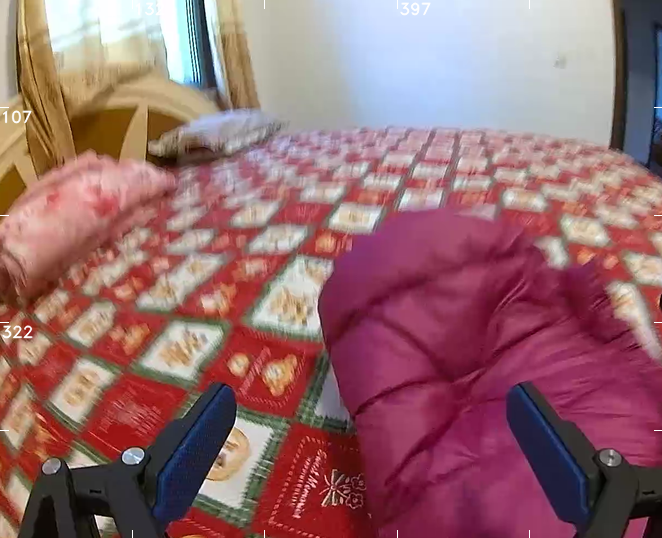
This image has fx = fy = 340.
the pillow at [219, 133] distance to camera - 124.0 cm
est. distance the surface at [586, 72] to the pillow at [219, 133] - 229.1 cm
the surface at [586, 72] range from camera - 149.7 cm
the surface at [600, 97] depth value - 154.0 cm
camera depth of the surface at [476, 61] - 174.6 cm
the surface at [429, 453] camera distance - 13.2 cm
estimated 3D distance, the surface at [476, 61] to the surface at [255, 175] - 178.3 cm
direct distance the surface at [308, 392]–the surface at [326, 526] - 11.6 cm
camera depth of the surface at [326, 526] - 16.4 cm
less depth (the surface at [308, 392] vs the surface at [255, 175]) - the surface at [308, 392]
